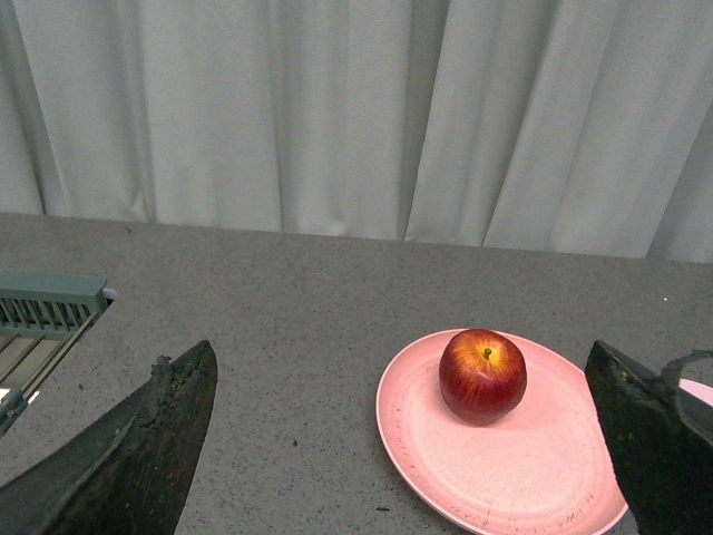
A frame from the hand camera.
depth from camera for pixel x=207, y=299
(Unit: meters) Pixel x=207, y=299 has a depth from the camera of 0.566 metres.
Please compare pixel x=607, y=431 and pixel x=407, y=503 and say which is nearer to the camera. Pixel x=607, y=431 and pixel x=407, y=503 differ in depth, and the closer of them is pixel x=607, y=431.
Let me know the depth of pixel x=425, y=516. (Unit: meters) From the lens, pixel x=425, y=516 is about 0.346 metres away.
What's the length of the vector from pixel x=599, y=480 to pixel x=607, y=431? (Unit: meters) Measured in 3D, the distance from pixel x=599, y=480 to pixel x=607, y=431 is 0.347 metres.
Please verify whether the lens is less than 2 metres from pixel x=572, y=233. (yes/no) Yes.
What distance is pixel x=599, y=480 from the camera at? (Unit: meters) Looking through the camera, pixel x=599, y=480 is about 0.369 metres away.
